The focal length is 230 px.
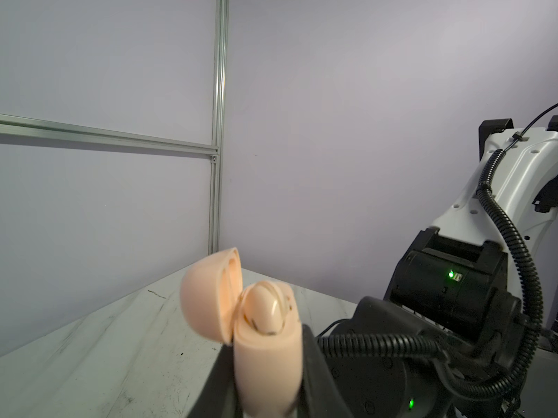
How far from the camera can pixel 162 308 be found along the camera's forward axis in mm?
589

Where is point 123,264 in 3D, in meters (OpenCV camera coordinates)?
(-0.422, 0.141, 0.626)

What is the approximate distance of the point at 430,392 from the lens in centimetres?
14.9

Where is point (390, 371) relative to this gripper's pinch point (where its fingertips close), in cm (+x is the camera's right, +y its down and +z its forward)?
(6.7, 3.9, 4.3)

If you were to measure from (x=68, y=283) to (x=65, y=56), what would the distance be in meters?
0.443

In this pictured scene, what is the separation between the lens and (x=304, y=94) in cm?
75.0

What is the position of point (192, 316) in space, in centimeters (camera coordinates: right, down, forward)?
(-2.7, 3.1, 7.3)

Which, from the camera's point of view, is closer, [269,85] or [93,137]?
[93,137]

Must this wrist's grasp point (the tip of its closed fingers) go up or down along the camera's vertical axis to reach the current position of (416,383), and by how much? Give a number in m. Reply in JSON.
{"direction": "down", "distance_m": 0.047}

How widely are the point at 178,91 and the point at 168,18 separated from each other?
6.69 inches

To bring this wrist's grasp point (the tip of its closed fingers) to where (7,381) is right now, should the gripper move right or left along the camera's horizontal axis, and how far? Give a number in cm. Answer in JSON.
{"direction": "left", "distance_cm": 43.6}

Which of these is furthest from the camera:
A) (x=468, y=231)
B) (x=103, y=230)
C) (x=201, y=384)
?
(x=103, y=230)

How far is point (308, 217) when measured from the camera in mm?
807

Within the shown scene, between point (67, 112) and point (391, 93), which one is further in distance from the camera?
point (391, 93)

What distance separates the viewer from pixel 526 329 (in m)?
0.173

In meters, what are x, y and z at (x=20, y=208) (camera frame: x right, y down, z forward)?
(-0.480, -0.002, 0.418)

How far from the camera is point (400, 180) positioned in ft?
2.250

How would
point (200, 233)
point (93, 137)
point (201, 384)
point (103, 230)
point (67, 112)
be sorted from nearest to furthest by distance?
point (201, 384) → point (67, 112) → point (93, 137) → point (103, 230) → point (200, 233)

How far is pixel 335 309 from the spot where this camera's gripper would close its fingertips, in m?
0.635

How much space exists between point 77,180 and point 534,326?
71.1 cm

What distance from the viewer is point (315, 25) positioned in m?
0.706

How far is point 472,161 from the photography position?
61.6 centimetres

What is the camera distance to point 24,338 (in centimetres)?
45.5

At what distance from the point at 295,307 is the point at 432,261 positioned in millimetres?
197

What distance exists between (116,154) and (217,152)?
0.369 meters

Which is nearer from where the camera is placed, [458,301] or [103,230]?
[458,301]

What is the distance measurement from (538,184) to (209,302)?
330 millimetres
